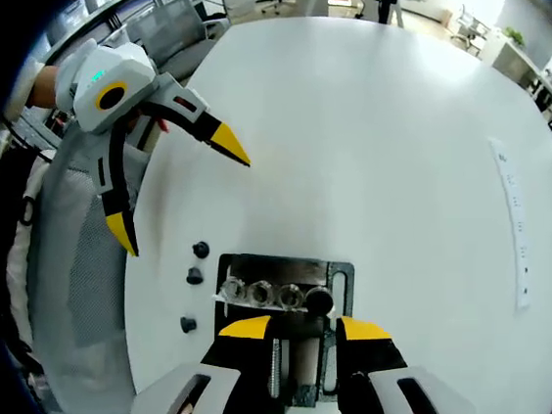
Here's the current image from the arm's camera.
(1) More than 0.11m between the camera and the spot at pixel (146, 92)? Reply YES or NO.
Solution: YES
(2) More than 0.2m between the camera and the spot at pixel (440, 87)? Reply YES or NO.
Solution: YES
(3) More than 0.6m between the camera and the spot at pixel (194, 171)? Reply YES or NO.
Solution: NO
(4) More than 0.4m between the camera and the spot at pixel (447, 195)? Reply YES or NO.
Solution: NO
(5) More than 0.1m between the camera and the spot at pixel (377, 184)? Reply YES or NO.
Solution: YES
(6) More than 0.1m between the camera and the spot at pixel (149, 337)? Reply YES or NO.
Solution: YES
